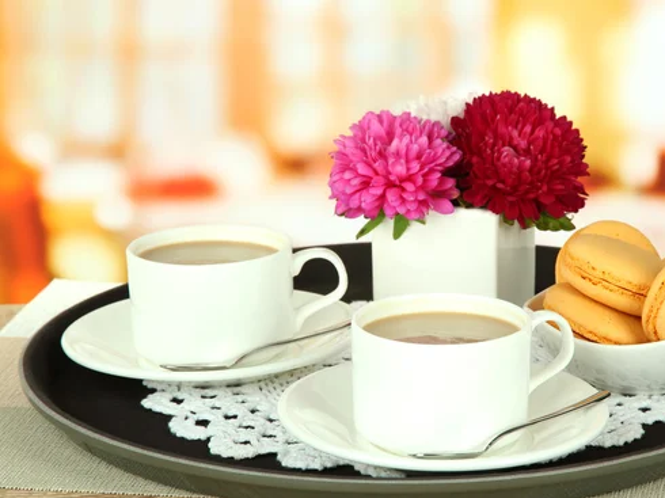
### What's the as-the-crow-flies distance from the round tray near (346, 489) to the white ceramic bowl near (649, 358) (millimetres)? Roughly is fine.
~183mm.

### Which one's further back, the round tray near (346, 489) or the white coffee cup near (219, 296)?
The white coffee cup.

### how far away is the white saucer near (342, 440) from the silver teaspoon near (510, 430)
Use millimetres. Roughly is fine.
~74mm.

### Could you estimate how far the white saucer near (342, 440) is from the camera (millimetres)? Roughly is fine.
~737mm.

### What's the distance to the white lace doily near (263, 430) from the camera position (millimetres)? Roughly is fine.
~783mm.

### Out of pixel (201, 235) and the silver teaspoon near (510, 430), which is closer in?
The silver teaspoon near (510, 430).

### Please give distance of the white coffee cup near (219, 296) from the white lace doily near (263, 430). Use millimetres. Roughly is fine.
~76mm.

